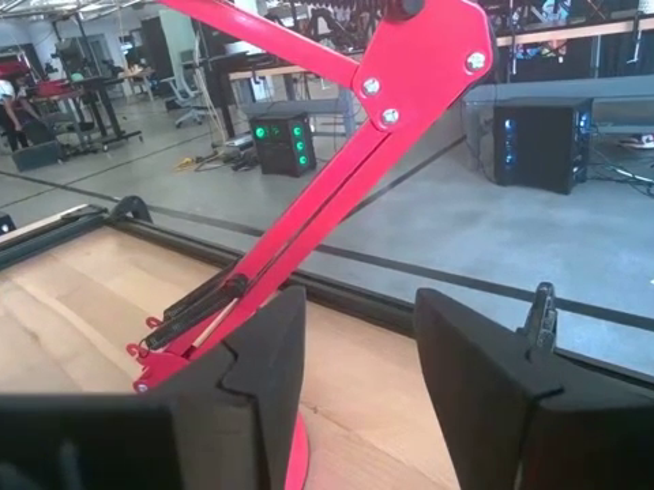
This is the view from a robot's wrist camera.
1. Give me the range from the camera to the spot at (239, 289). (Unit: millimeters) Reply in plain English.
The spot at (239, 289) sits 243 mm from the camera.
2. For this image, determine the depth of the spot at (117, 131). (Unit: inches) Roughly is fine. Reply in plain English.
The range from the camera to the spot at (117, 131) is 191 in.
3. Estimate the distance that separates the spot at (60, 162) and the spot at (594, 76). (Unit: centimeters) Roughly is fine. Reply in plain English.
The Euclidean distance from the spot at (60, 162) to the spot at (594, 76) measures 510 cm.
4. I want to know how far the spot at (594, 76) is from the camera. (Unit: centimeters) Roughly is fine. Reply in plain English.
The range from the camera to the spot at (594, 76) is 289 cm.
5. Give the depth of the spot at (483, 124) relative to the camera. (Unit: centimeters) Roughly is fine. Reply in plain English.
From where the picture was taken, the spot at (483, 124) is about 330 cm away.
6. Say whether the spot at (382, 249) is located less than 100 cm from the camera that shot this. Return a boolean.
false
